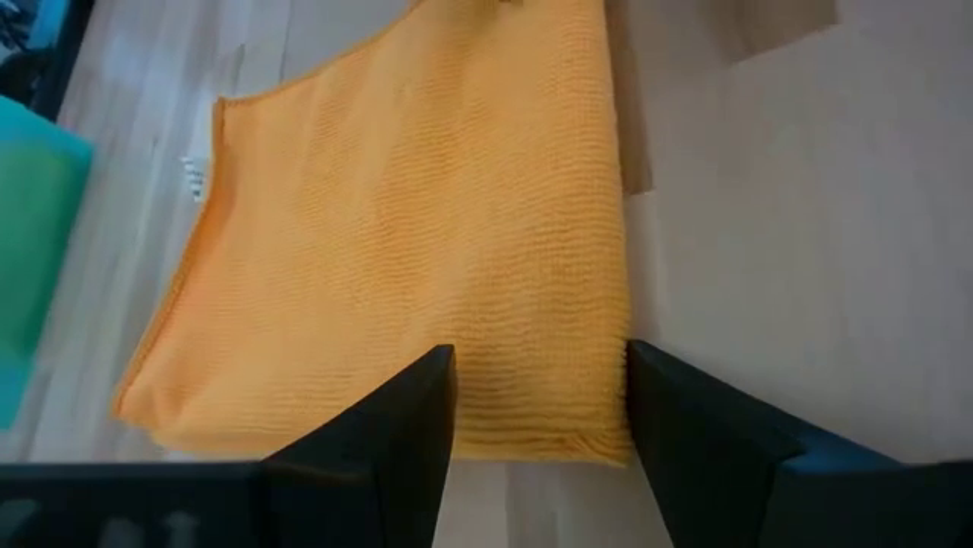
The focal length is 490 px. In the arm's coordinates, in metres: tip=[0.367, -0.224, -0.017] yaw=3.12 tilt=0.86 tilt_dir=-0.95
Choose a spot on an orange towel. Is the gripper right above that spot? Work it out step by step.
Orange towel: pixel (406, 229)
Where the gripper would land: (536, 365)
Offset right in the picture ~ -0.044 m
Offset up in the picture ~ 0.044 m
Picture right, in the arm's axes = (cos(yaw), sin(yaw)) = (cos(3.12), sin(3.12)) = (-1.000, 0.022)
Picture up, in the arm's axes = (-sin(yaw), cos(yaw)) = (-0.022, -1.000)
Move = offset right * picture right + offset up * picture up = -0.044 * (-1.000, 0.022) + 0.044 * (-0.022, -1.000) = (0.043, -0.045) m
New position = tip + move = (0.367, -0.224) + (0.043, -0.045) = (0.410, -0.269) m
Distance to move = sqrt(0.043**2 + (-0.045)**2) = 0.062 m
Lined up (within 0.02 m)? 0.062 >= 0.02, so no
